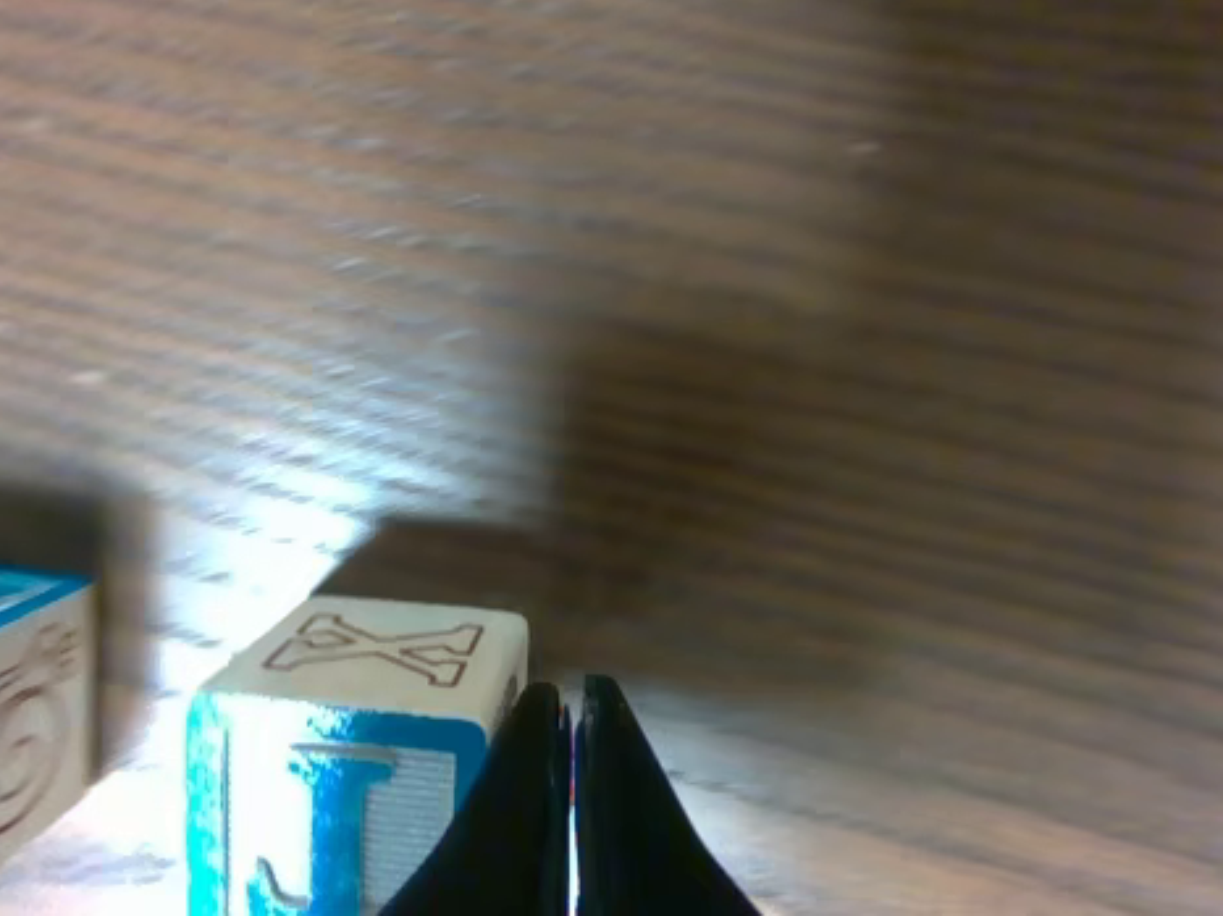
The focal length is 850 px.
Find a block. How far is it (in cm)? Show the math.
Position in the image: (345, 717)
Endpoints: (187, 755), (484, 755)
Size in pixels = 484 - 187 = 297 px
Real size ~ 2.9 cm
Depth = focal length * real size / size in pixels = 850 * 2.9 / 297 = 8.3 cm
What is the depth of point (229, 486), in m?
0.11
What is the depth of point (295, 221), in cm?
10.5
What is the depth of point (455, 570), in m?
0.11
